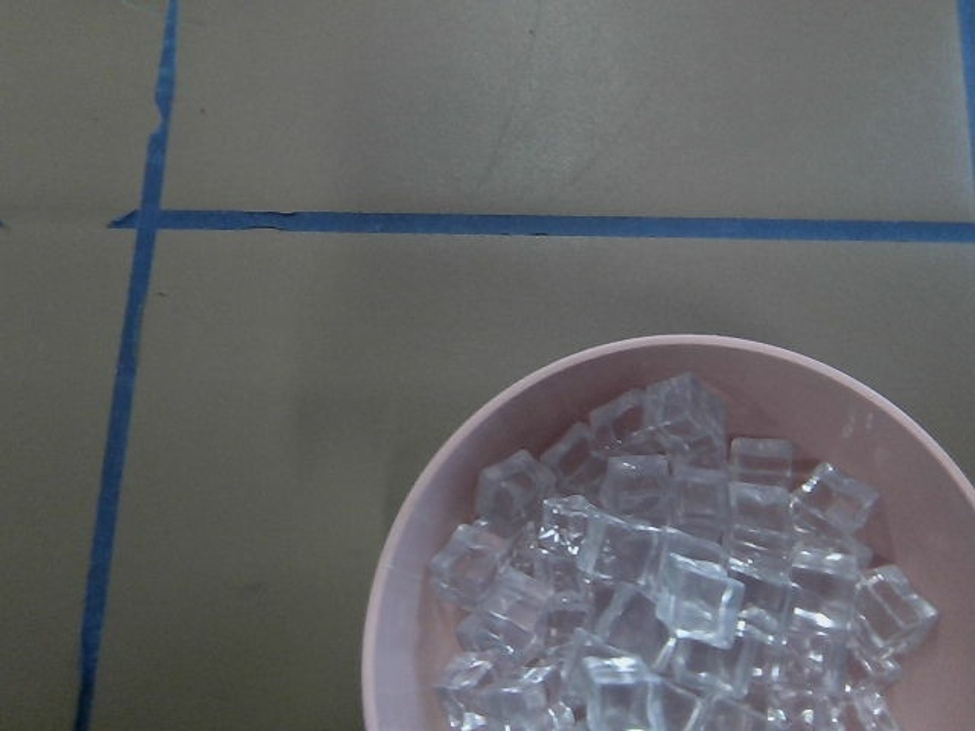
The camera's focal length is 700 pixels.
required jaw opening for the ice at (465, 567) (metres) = 0.022
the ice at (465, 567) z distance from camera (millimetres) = 264
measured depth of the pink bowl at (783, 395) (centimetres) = 24.9
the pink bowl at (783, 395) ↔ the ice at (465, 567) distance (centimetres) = 13.1
